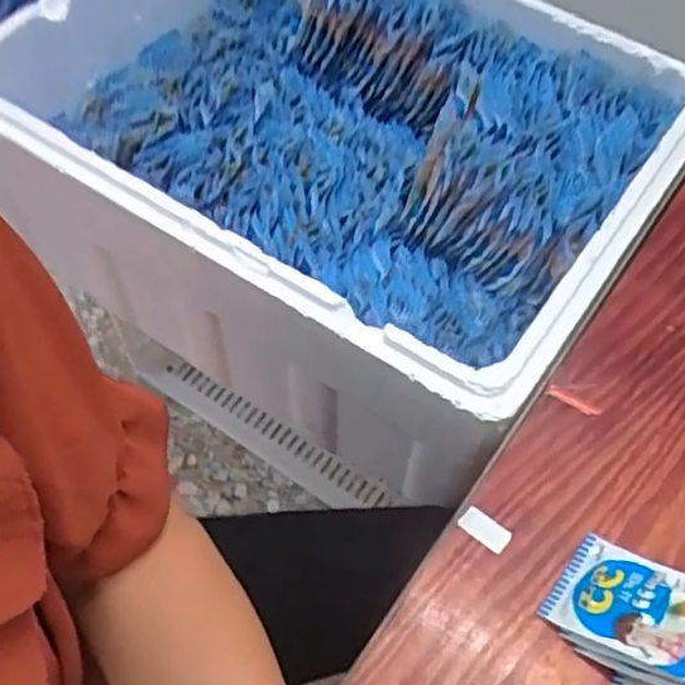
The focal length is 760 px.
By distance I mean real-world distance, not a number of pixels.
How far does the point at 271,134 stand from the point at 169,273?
0.815 ft

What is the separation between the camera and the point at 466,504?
1.607 ft

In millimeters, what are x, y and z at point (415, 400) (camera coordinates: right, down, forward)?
(53, 43, 552)

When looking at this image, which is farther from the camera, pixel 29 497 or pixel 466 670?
pixel 466 670

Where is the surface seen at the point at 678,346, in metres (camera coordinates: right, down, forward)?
(0.248, 0.004, 0.564)

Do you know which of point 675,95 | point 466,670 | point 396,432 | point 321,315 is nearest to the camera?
point 466,670

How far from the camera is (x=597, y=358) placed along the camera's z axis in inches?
22.12

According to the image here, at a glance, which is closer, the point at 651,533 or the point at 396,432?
the point at 651,533

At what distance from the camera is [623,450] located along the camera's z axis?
20.47 inches

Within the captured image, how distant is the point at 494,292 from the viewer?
2.349 ft

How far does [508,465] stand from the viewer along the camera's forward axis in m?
0.510

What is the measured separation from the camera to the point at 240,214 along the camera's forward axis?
2.486ft

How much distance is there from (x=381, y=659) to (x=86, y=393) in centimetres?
24.3

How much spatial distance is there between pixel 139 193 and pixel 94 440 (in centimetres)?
33.8

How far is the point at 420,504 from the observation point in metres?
0.674

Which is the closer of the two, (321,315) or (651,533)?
(651,533)

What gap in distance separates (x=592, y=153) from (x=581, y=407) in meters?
0.255

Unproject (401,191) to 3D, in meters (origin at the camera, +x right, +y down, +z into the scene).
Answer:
(0.060, -0.150, 0.791)

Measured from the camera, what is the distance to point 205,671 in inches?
13.35

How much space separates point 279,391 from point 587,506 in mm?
304

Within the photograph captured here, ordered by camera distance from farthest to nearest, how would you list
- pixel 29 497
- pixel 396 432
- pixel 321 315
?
pixel 396 432
pixel 321 315
pixel 29 497

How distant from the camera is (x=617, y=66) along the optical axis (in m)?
0.735

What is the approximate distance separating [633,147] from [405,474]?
0.338 m
